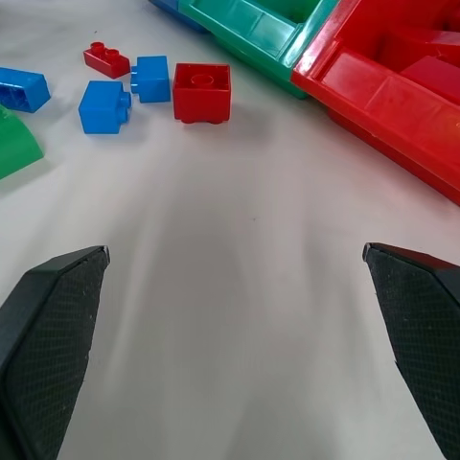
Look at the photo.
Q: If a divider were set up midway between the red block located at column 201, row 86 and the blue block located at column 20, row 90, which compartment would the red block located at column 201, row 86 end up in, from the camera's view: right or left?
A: right
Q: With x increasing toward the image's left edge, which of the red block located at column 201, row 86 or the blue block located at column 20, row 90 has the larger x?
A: the blue block
